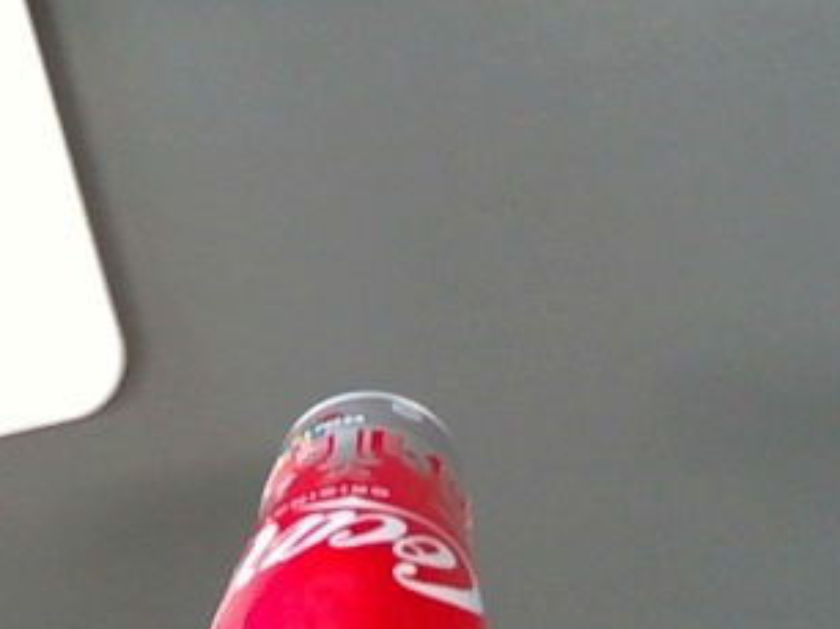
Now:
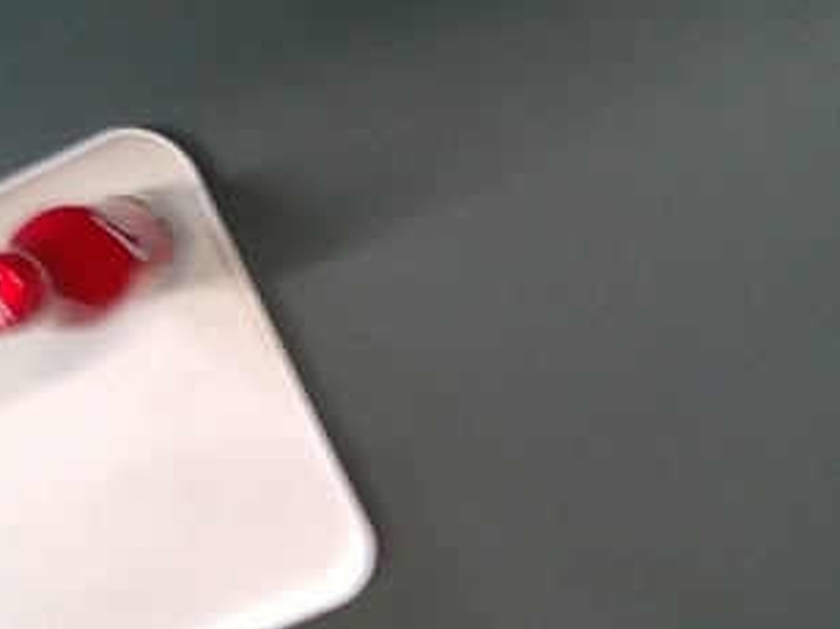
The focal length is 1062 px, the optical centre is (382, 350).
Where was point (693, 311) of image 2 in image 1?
[498, 174]
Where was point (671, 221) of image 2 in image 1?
[492, 72]
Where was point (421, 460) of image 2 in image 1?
[189, 280]
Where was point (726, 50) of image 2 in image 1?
out of view
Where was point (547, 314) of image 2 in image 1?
[346, 147]
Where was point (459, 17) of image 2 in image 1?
out of view
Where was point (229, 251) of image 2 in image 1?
[17, 10]
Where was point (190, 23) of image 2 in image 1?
out of view
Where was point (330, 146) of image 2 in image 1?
out of view
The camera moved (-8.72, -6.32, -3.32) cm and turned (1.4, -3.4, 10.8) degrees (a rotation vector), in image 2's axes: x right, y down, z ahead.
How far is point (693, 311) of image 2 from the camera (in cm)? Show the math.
In image 1: (498, 174)
Lens distortion: small
Corrected for the turn = (498, 174) rotated by (-1.4, 3.4, -10.8) degrees = (528, 175)
Parallax in x = 528 - 693 = -165 px
Pixels from centre = 528 - 382 = 146 px
Depth = (focal length · move right - pixels from centre · move ahead) / parallax = (1062 · (-8.72) - 146 · (-3.32)) / (-165) = (-9260.64 - (-484.72)) / (-165) = -8775.92 / (-165) = 53.2 cm
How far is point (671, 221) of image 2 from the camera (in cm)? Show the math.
In image 1: (492, 72)
Lens distortion: small
Corrected for the turn = (492, 72) rotated by (-1.4, 3.4, -10.8) degrees = (503, 76)
Parallax in x = 503 - 671 = -168 px
Pixels from centre = 503 - 382 = 121 px
Depth = (focal length · move right - pixels from centre · move ahead) / parallax = (1062 · (-8.72) - 121 · (-3.32)) / (-168) = (-9260.64 - (-401.72)) / (-168) = -8858.92 / (-168) = 52.7 cm
